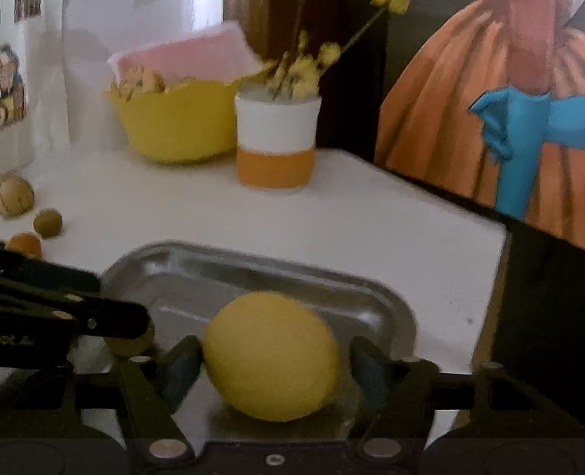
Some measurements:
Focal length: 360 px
lemon pixel	(272,356)
farther from lens, pixel (476,84) or pixel (447,281)	Pixel (476,84)
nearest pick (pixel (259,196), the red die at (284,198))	Can't see any red die
